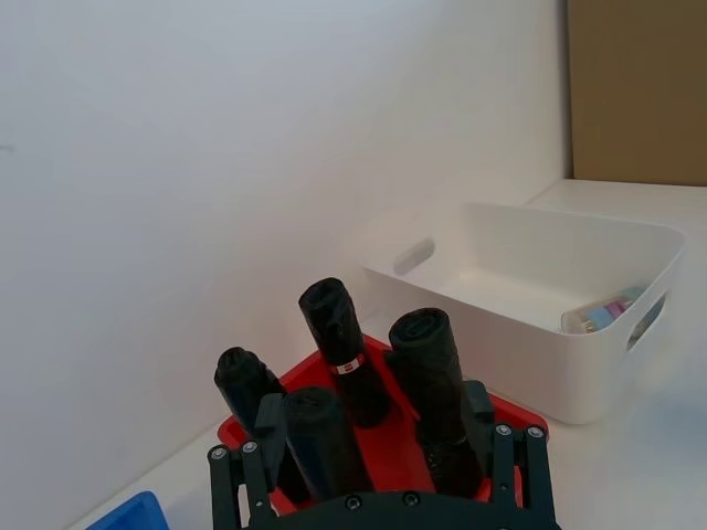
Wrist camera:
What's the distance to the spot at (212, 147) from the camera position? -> About 17.7 inches.
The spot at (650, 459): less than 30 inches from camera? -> yes
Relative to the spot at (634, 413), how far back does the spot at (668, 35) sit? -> Just about 10.7 inches.
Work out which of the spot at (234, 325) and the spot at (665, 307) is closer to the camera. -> The nearer one is the spot at (665, 307).
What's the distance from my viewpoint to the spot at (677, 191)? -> 27.7 inches from the camera.
